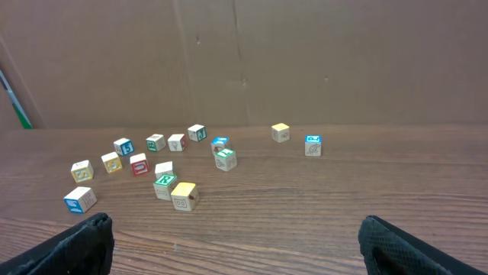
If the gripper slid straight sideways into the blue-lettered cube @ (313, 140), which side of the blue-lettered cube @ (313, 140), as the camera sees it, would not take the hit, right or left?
right
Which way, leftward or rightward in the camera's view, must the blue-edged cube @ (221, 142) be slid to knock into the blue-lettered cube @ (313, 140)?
rightward
